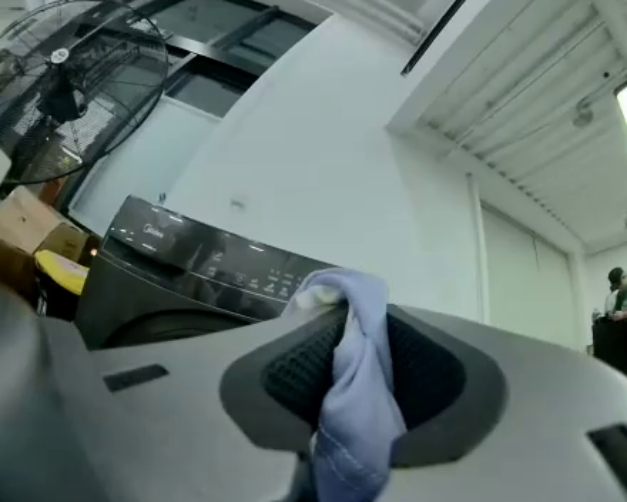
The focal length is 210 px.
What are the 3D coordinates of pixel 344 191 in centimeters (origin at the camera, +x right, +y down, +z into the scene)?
(19.9, -39.6, 140.2)

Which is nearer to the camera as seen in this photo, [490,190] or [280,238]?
[280,238]

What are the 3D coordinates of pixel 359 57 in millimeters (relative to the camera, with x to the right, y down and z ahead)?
(435, -2283, 1878)

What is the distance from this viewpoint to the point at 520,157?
1569mm

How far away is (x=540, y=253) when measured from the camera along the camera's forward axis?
2.340m

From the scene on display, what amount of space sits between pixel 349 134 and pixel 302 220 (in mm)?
856

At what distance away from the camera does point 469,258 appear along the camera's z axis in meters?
1.606

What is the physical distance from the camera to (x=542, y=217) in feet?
7.104

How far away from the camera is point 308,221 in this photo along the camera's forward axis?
4.236ft

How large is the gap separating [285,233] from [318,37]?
2.396 metres

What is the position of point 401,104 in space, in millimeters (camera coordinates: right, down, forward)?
(686, -1204, 1403)

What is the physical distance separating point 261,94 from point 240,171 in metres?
0.715

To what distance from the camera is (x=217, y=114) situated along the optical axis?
1715mm

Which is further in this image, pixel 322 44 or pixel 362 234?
pixel 322 44

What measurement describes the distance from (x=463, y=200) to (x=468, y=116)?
2.867ft

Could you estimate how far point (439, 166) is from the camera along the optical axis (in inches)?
70.14

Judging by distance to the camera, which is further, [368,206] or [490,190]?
[490,190]

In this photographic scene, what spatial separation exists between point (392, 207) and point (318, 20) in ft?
11.042

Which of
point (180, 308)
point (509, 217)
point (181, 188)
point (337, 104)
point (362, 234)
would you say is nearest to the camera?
point (180, 308)

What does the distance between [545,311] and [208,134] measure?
466.1 cm

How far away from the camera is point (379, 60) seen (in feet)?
6.548

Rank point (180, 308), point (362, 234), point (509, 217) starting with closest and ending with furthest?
point (180, 308)
point (362, 234)
point (509, 217)

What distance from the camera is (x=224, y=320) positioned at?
390 millimetres
